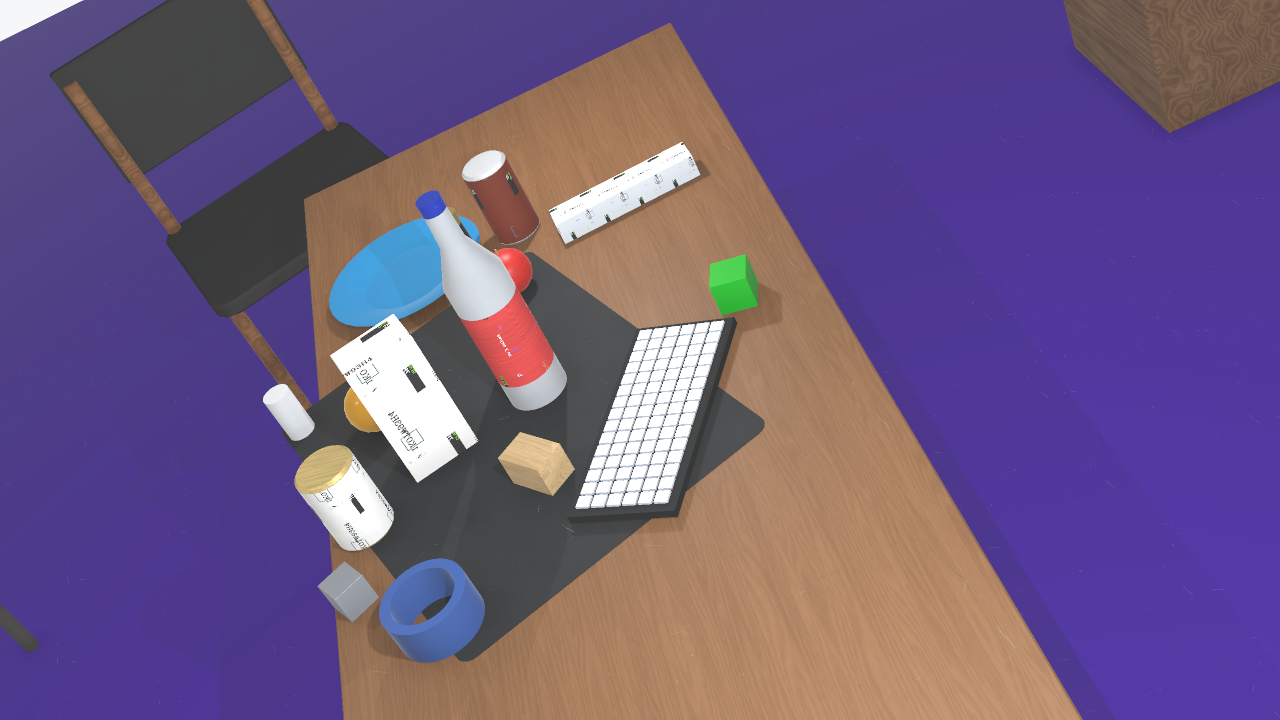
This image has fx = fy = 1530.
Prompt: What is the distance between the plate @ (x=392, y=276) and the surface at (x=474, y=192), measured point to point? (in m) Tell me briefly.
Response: Looks like 0.20 meters.

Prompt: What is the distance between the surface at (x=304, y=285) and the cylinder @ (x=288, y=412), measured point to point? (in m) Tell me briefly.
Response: Looks like 1.75 meters.

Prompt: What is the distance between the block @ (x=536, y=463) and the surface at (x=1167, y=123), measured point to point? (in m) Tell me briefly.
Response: Looks like 1.66 meters.

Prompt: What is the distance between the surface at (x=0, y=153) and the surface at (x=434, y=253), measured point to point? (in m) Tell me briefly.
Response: Looks like 3.47 meters.

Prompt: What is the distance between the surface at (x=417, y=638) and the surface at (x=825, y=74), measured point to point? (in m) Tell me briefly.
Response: Looks like 2.20 meters.

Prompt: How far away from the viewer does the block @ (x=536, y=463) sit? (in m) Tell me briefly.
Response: 1.71 meters from the camera.

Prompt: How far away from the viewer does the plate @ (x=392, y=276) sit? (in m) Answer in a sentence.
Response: I'd estimate 2.20 meters.

